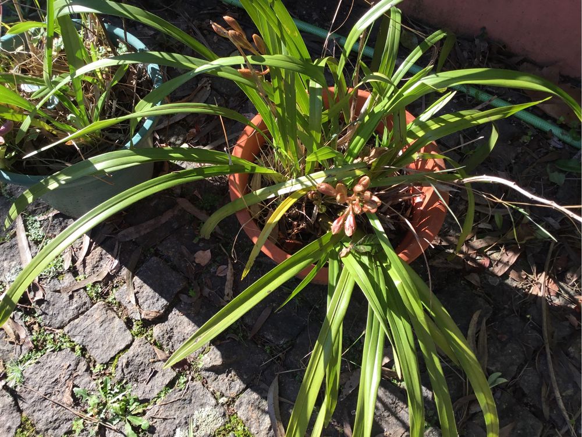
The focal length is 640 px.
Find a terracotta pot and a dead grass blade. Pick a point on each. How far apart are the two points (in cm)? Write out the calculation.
Terracotta pot: at (421, 211), depth ~ 94.1 cm
Dead grass blade: at (147, 225), depth ~ 112.8 cm
Difference in the image plane ~ 44.5 cm
Depth difference = 112.8 - 94.1 = 18.7 cm
Total distance = sqrt(difference in the image plane**2 + depth difference**2) = sqrt(44.5**2 + 18.7**2) = 48.3 cm
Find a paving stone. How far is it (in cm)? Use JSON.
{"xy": [234, 367], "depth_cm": 106.3}
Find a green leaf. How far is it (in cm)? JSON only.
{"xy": [127, 161], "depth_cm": 81.6}
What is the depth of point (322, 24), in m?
1.247
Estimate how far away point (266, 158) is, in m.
0.988
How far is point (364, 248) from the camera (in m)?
0.873
